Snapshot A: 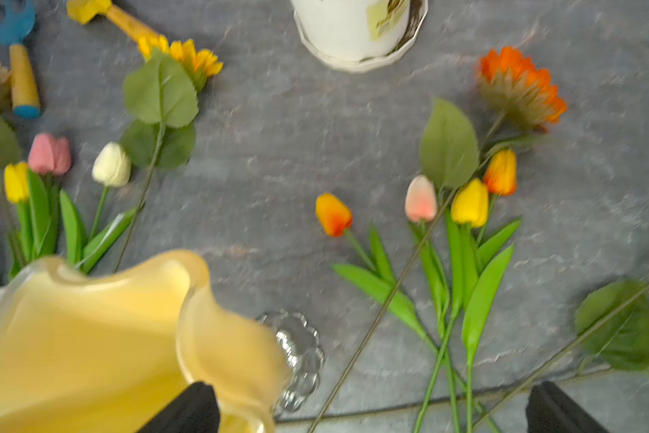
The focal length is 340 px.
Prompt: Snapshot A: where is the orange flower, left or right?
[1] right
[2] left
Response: 1

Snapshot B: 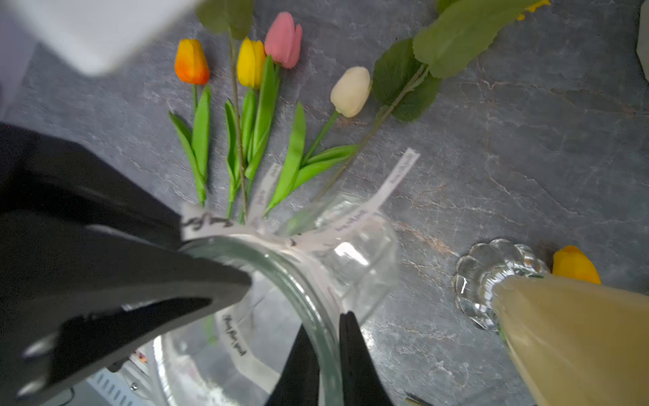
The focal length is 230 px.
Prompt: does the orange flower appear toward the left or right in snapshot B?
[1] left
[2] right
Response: 1

